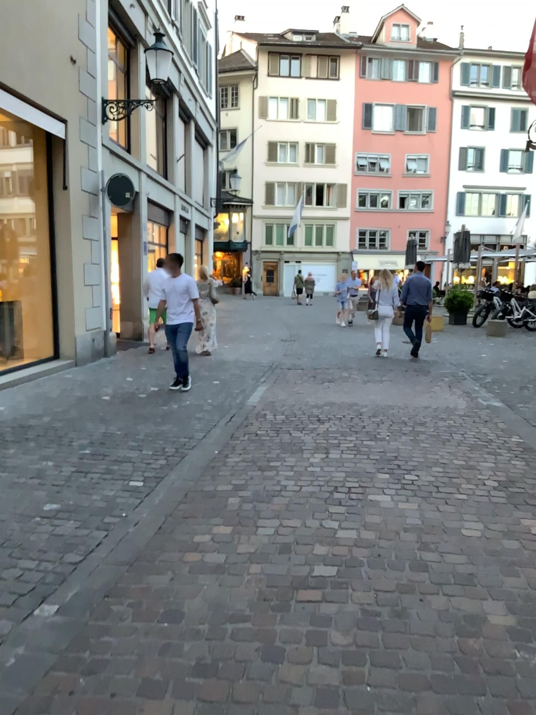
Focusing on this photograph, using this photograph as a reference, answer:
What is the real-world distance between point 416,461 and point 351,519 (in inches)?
49.9

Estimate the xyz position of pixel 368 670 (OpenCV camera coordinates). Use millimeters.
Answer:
(349, 1102, 2055)

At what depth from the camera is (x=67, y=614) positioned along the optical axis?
2.46 meters

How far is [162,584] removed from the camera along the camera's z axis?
2.69m

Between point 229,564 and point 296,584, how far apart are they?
37 cm

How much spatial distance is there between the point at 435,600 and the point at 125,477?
7.71 feet

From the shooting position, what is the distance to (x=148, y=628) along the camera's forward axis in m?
2.33

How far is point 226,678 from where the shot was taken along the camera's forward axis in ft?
6.68

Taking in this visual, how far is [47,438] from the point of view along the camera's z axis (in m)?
4.97

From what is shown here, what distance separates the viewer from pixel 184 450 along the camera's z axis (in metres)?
4.83

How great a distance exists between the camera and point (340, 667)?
2.07m

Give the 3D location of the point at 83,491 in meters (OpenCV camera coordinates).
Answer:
(-1.18, 0.91, 3.85)

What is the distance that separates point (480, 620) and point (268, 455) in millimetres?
2476

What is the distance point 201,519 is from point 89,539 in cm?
62

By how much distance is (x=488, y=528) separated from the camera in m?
3.26

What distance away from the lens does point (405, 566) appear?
2.81 meters

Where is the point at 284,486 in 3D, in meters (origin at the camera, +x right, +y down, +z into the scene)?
(0.12, 0.90, 3.96)
